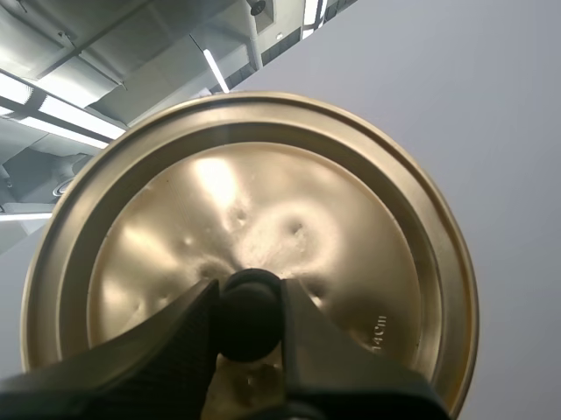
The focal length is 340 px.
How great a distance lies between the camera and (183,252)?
0.136 m

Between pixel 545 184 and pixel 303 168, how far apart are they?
0.277 meters

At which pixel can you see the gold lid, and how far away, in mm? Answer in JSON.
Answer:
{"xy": [264, 201], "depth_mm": 140}

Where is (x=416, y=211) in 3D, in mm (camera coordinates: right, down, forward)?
(51, 1, 134)

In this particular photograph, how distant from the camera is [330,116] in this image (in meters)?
0.137

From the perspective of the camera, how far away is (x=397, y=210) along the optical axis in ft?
0.455

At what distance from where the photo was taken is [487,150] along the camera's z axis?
309 mm

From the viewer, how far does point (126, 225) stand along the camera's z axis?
0.453ft

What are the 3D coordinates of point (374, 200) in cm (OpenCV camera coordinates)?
(3.6, -0.3, 14.1)

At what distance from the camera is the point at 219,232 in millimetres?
137

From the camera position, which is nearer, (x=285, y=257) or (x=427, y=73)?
(x=285, y=257)

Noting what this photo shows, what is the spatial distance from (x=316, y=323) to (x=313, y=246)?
5.3 cm

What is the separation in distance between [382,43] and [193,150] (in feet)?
0.839

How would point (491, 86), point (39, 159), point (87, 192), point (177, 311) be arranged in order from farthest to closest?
point (39, 159) → point (491, 86) → point (87, 192) → point (177, 311)

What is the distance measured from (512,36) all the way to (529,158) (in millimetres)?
117

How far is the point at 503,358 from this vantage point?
1.038ft

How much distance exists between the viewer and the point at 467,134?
0.311 meters

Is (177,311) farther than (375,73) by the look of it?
No
